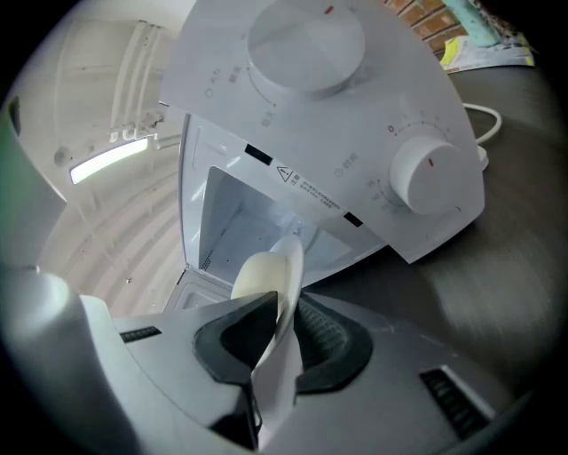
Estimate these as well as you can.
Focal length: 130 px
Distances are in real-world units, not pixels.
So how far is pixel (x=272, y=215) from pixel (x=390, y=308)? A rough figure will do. 44 centimetres
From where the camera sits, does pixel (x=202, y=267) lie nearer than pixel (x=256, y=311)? no
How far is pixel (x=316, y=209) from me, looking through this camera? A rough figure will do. I'd say 12 centimetres.
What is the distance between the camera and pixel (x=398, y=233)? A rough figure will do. The camera is 10 centimetres from pixel (x=398, y=233).
